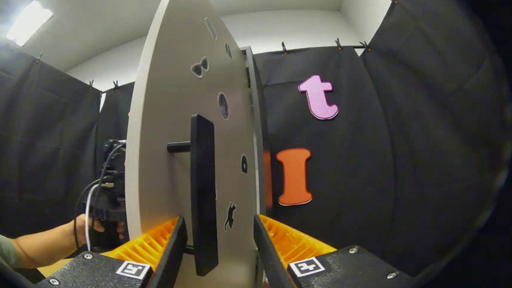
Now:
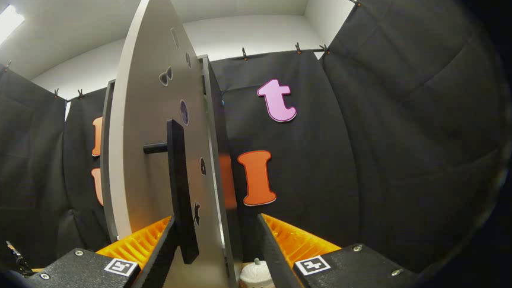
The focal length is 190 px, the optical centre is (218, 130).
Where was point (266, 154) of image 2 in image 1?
[306, 152]
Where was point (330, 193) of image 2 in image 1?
[365, 197]
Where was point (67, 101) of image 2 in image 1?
[102, 92]
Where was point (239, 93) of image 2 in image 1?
[281, 88]
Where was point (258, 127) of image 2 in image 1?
[299, 124]
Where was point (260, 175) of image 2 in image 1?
[298, 174]
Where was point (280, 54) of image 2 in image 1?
[321, 49]
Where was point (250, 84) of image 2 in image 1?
[291, 79]
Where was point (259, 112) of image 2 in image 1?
[300, 108]
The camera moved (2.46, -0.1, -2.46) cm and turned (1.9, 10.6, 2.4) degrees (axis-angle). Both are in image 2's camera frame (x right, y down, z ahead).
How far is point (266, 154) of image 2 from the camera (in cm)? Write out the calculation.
Same point in image 1: (306, 152)
Lens distortion: too large to triangulate
Estimated depth ≈ 90.8 cm
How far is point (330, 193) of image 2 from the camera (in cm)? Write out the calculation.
Same point in image 1: (365, 197)
Lens distortion: too large to triangulate
Estimated depth ≈ 77.8 cm
